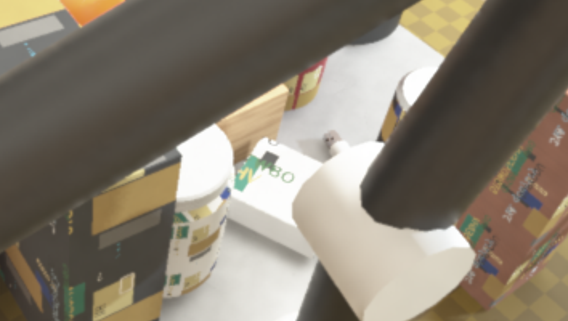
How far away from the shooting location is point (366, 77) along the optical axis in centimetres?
81.2

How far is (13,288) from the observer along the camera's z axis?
57.7 cm

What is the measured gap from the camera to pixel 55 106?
26.0 centimetres

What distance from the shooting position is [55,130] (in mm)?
260

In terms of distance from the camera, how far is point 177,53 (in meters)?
0.26

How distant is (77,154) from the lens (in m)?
0.26

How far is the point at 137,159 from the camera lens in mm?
276
